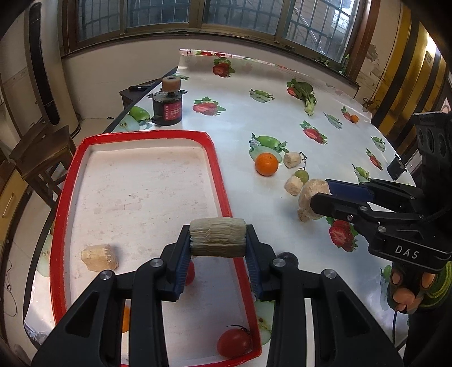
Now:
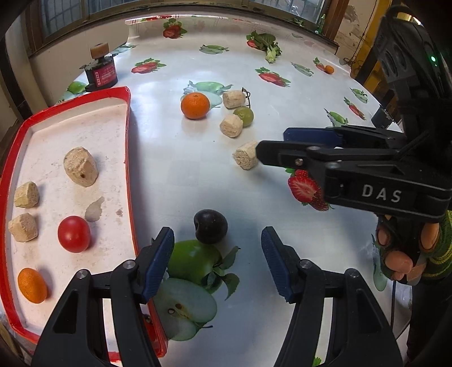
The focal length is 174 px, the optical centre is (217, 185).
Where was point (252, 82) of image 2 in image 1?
[300, 139]
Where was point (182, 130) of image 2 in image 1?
[255, 184]
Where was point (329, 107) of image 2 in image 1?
[356, 162]
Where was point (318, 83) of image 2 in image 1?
[346, 135]
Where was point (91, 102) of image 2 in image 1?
[166, 138]
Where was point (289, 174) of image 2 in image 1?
[330, 225]
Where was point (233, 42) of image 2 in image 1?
[276, 88]
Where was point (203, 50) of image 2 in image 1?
[253, 96]
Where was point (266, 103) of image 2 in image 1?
[312, 162]
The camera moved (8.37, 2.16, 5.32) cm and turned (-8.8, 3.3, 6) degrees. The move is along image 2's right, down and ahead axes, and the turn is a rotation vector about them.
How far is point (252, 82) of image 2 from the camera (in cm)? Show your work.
In image 1: (300, 139)
Lens distortion: too large to triangulate
Depth by eye ≈ 28.2 cm
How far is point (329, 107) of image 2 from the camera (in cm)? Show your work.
In image 1: (356, 162)
Lens distortion: too large to triangulate
Depth by eye ≈ 29.3 cm
